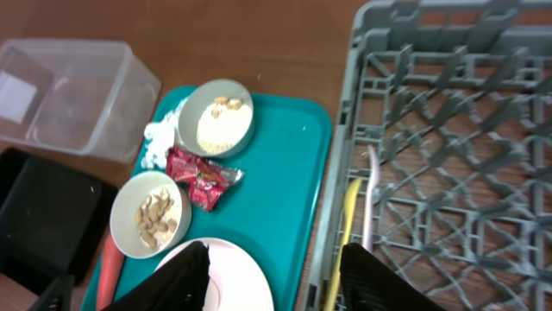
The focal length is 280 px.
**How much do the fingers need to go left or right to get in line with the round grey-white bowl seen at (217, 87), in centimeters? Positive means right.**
-9.0

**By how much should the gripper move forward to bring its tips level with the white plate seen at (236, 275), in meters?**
0.194

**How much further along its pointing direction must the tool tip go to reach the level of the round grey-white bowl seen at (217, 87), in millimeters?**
370

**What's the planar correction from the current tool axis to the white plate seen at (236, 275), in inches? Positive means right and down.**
[-1.9, 8.8]

